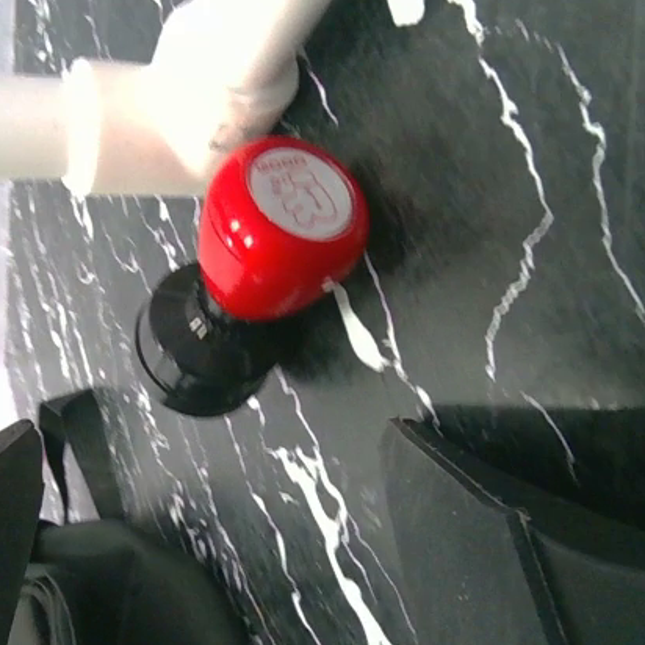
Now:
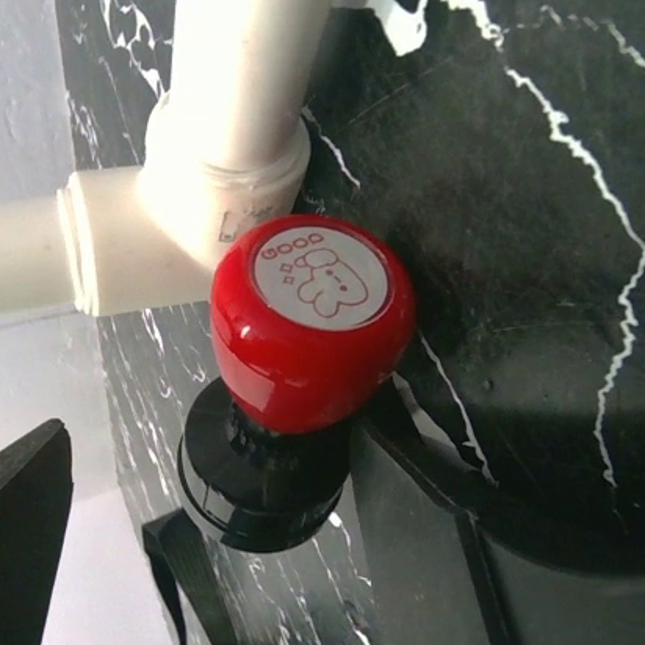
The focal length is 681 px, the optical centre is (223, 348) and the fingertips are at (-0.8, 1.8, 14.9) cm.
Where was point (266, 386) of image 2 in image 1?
[240, 277]
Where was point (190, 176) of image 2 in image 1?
[197, 85]
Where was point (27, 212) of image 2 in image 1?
[37, 89]
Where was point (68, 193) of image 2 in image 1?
[74, 78]
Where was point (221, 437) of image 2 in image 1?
[180, 316]
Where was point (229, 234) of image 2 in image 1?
[218, 143]
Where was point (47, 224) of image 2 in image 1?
[56, 105]
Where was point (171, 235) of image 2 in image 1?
[162, 134]
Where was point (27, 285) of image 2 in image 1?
[27, 158]
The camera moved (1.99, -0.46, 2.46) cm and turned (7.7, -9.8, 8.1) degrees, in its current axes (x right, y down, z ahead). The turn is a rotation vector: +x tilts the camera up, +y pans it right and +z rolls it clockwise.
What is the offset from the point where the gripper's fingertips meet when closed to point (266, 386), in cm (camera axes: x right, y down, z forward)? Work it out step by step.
In image 1: (240, 277)
Lens distortion: small
Without the rotation = (240, 277) rotated by (-7.7, 9.8, -8.1) degrees = (354, 358)
Disparity in x = 354 - 266 = 88 px
Pixels from centre = 354 - 223 = 131 px
Depth = (focal length × move right - pixels from centre × move ahead) / disparity = (681 × 1.99 - 131 × 2.46) / 88 = (1355.19 - 322.26) / 88 = 1032.93 / 88 = 11.7 cm
Right of the camera = (x - centre x) × depth / focal length = (266 - 223) × 11.7 / 681 = 0.7 cm
Down from the camera = (y - centre y) × depth / focal length = (386 - 348) × 11.7 / 681 = 0.7 cm
Offset = (right, down, depth) - fingertips = (0.7, 0.7, 11.7) - (-0.8, 1.8, 14.9) = (1.5, -1.1, -3.2) cm
Is that point where the fingertips would close? no
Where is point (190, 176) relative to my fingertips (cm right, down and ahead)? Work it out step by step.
In image 1: (197, 85)
Lens distortion: small
Without the rotation = (197, 85) rotated by (-7.7, 9.8, -8.1) degrees = (283, 183)
Disparity in x = 283 - 190 = 93 px
Pixels from centre = 283 - 223 = 60 px
Depth = (focal length × move right - pixels from centre × move ahead) / disparity = (681 × 1.99 - 60 × 2.46) / 93 = (1355.19 - 147.6) / 93 = 1207.59 / 93 = 13.0 cm
Right of the camera = (x - centre x) × depth / focal length = (190 - 223) × 13.0 / 681 = -0.6 cm
Down from the camera = (y - centre y) × depth / focal length = (176 - 348) × 13.0 / 681 = -3.3 cm
Offset = (right, down, depth) - fingertips = (-0.6, -3.3, 13.0) - (-0.8, 1.8, 14.9) = (0.2, -5.1, -1.9) cm
Is that point where the fingertips would close? no
